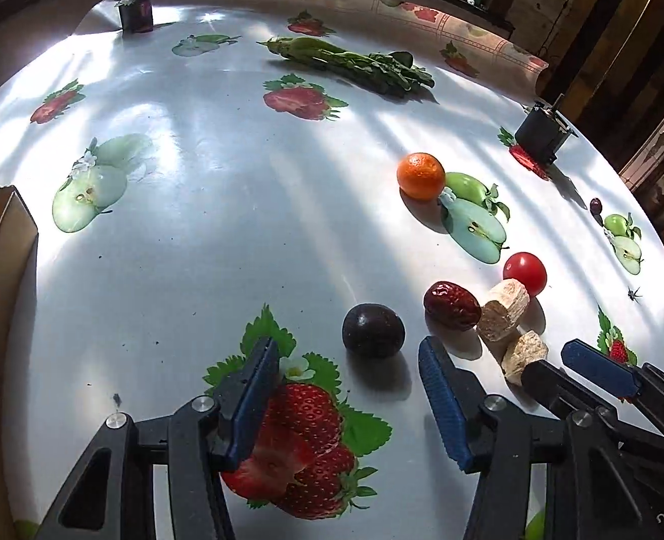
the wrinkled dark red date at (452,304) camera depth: 0.145 meters
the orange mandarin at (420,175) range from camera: 0.186 meters
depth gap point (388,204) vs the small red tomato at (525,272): 0.033 meters
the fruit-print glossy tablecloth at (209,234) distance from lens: 0.156 meters
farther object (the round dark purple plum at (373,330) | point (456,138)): point (456,138)
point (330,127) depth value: 0.229 meters
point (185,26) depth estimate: 0.325 meters
